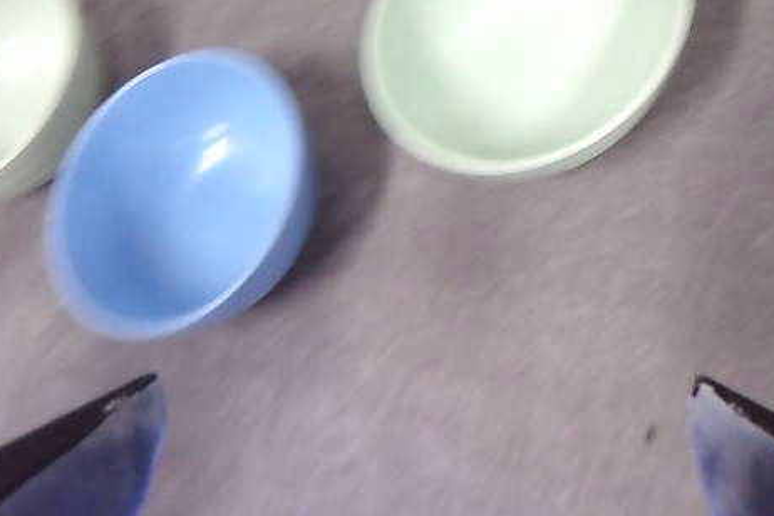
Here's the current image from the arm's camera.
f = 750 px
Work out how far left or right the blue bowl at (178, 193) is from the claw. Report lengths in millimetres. About 136 millimetres left.
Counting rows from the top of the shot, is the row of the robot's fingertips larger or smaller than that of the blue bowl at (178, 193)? The row number is larger for the robot's fingertips.
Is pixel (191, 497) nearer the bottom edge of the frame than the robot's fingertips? Yes.
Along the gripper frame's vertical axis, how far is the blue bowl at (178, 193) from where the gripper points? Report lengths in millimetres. Go 48 millimetres down.
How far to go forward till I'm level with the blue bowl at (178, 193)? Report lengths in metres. Looks like 0.278 metres.
